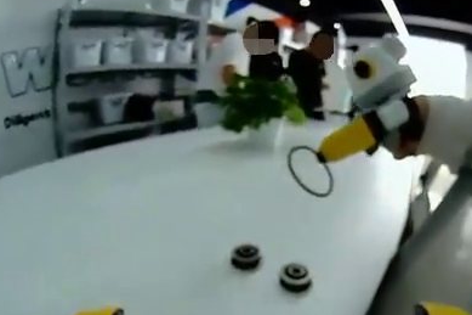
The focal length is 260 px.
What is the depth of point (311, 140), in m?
1.237
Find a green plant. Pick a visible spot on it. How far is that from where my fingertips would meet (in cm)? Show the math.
Where the fingertips would meet: at (271, 310), depth ≈ 11.6 cm
Green plant: at (251, 101), depth ≈ 90.6 cm
Forward = object depth − fingertip depth = 90.6 − 11.6 = 79.0 cm
Right of the fingertips ≈ -5.0 cm
Down from the fingertips ≈ -38.1 cm
Distance = √(forward² + right² + down²) = √(79.0² + (-5.0)² + (-38.1)²) = 87.8 cm
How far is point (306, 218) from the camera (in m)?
0.495
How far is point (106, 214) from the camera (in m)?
0.462
